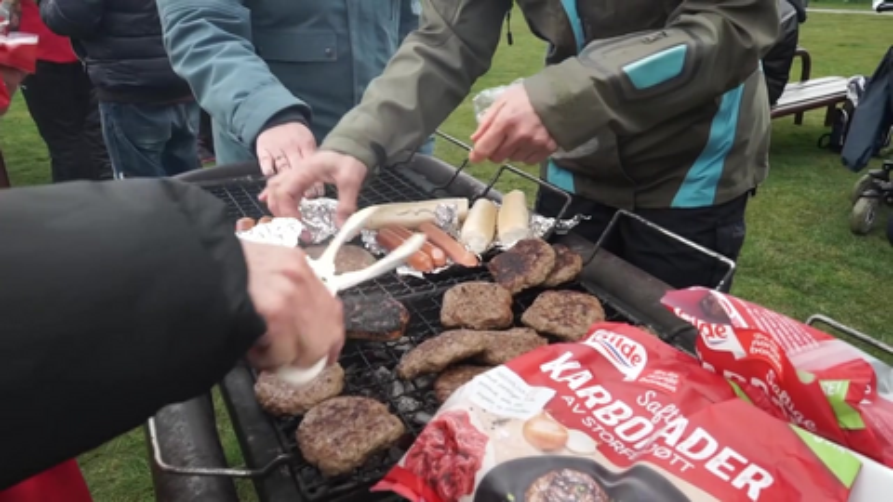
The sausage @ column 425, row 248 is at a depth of 1432 mm.
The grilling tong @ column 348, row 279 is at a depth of 1141 mm.
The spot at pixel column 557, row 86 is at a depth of 1219 mm.
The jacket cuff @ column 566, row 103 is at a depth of 1220 mm.
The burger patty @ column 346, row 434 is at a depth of 1048 mm.
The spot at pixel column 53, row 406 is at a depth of 761 mm.
